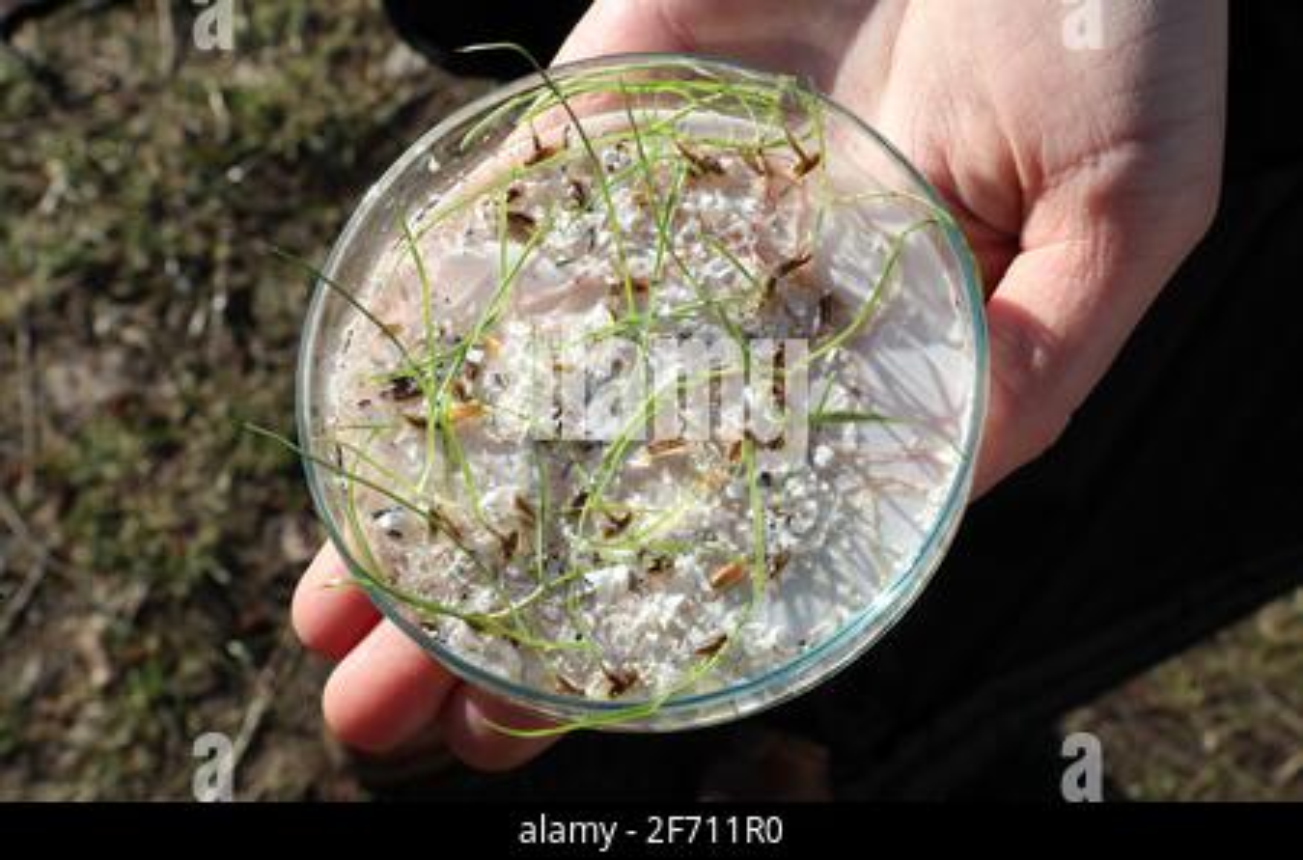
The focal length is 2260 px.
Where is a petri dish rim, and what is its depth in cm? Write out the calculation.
Pixel: (783, 673)
Endpoints: (412, 146), (858, 655)
Apparent size = sqrt((858 - 412)^2 + (655 - 146)^2) = 677 px
Real size ≈ 9.5 cm
Depth = focal length * real size / apparent size = 2260 * 9.5 / 677 = 31.7 cm
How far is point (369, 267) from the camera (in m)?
0.352
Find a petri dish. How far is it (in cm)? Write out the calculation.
Pixel: (644, 392)
Endpoints: (325, 519), (974, 264)
Apparent size = sqrt((974 - 325)^2 + (519 - 264)^2) = 697 px
Real size ≈ 10.0 cm
Depth = focal length * real size / apparent size = 2260 * 10.0 / 697 = 32.4 cm
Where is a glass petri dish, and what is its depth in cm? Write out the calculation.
Pixel: (829, 247)
Endpoints: (406, 154), (945, 548)
Apparent size = sqrt((945 - 406)^2 + (548 - 154)^2) = 668 px
Real size ≈ 9.7 cm
Depth = focal length * real size / apparent size = 2260 * 9.7 / 668 = 32.8 cm
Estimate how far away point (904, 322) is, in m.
0.327
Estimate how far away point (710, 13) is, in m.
0.374
